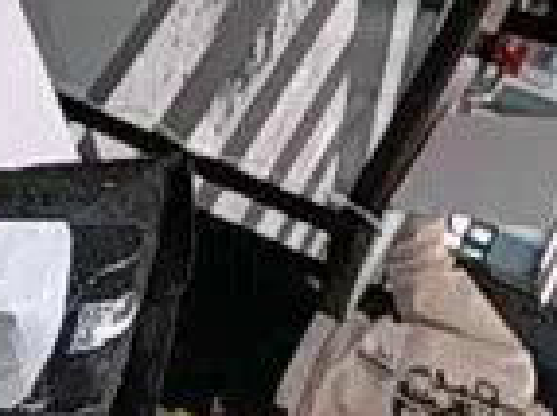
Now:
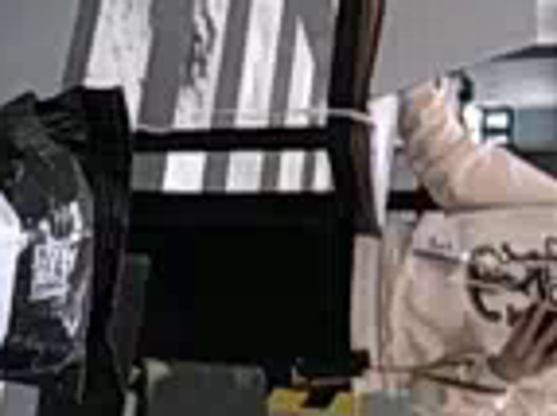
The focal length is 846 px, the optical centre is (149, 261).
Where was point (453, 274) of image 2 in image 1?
[386, 381]
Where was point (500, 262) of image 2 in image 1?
[431, 386]
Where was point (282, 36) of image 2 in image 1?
[327, 81]
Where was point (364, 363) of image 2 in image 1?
out of view
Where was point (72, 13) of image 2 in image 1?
out of view
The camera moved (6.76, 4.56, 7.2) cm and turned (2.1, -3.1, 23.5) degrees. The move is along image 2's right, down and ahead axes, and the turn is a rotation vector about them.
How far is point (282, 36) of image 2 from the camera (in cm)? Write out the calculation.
In image 1: (327, 81)
Lens distortion: small
Without the rotation = (327, 81) rotated by (-2.1, 3.1, -23.5) degrees = (291, 45)
Disparity in x = 291 − 282 = 9 px, too small to triangulate
Depth by eye ≈ 485.1 cm
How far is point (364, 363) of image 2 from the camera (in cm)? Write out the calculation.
In image 1: out of view, so can't triangulate
Depth by eye ≈ 173.3 cm
